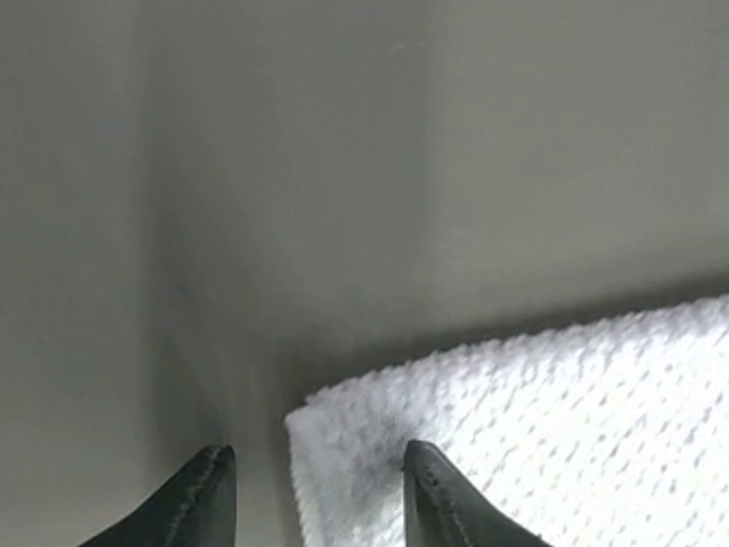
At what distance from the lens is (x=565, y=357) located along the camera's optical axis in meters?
0.157

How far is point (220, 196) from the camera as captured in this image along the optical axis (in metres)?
0.131

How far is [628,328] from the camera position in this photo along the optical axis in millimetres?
160

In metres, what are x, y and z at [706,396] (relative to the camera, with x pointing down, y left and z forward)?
(0.024, -0.067, 0.169)

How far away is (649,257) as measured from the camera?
0.159 meters

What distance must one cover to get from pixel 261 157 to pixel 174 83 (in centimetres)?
1.7

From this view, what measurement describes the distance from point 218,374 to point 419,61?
0.059 metres

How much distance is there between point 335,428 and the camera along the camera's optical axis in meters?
0.150

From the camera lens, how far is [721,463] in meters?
0.176

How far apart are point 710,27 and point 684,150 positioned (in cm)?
2.0

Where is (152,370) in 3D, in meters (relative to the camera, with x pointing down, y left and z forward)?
(0.016, 0.035, 0.137)

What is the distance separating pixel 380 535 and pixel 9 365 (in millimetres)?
75

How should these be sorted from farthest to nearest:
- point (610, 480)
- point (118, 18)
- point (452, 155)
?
point (610, 480) > point (452, 155) > point (118, 18)

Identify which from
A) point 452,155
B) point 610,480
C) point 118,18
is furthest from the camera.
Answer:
point 610,480

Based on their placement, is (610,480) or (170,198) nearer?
(170,198)

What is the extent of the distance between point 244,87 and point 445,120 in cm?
3.3

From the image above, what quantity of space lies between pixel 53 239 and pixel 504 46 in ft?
0.247

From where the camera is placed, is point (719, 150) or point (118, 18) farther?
point (719, 150)

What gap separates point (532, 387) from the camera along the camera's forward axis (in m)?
0.156

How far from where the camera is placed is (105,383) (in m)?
0.135

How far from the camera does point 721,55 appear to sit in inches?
5.86

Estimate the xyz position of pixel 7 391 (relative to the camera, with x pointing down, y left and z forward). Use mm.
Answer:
(19, 57, 130)
